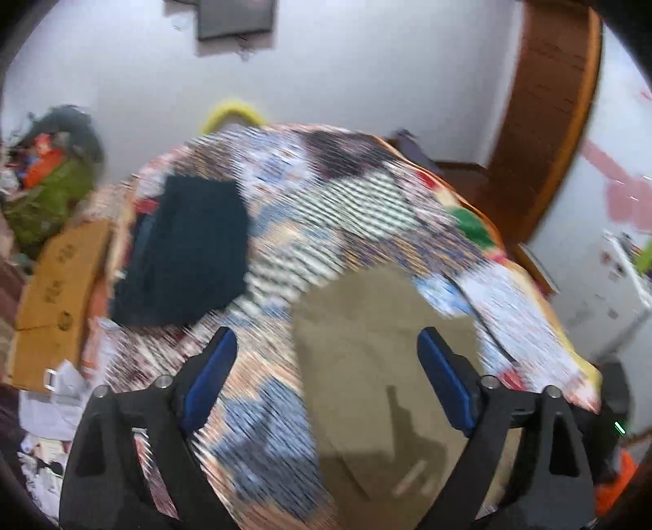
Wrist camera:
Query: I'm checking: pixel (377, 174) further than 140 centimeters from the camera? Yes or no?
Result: No.
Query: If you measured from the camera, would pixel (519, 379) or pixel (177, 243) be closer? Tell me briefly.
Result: It looks like pixel (519, 379) is nearer.
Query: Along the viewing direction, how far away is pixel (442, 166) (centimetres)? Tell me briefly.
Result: I'd say 193.4 centimeters.
